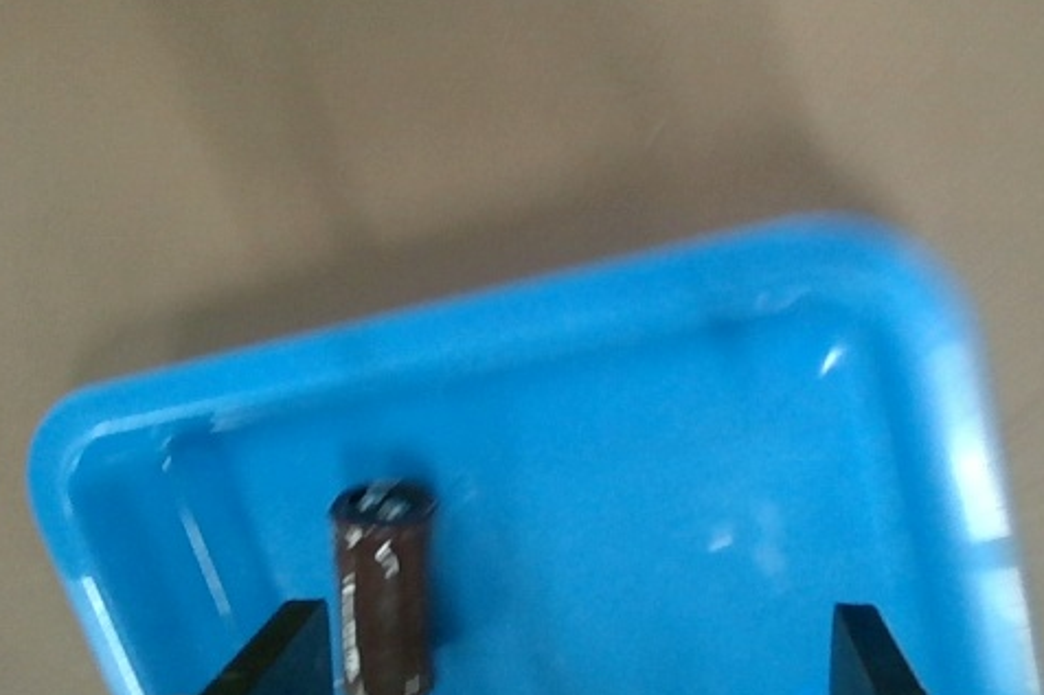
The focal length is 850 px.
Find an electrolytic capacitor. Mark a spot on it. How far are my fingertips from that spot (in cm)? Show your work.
Where the fingertips would meet: pixel (580, 650), depth: about 16.4 cm
Electrolytic capacitor: pixel (382, 599), depth: about 24.0 cm
Ahead = object depth - fingertip depth = 24.0 - 16.4 = 7.6 cm
Right of the fingertips: about -6.1 cm
Down from the fingertips: about 1.4 cm
Distance = sqrt(ahead^2 + right^2 + down^2) = sqrt(7.6^2 + (-6.1)^2 + 1.4^2) = 9.8 cm
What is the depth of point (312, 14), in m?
0.223
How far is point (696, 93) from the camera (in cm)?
21.3
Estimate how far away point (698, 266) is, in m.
0.190
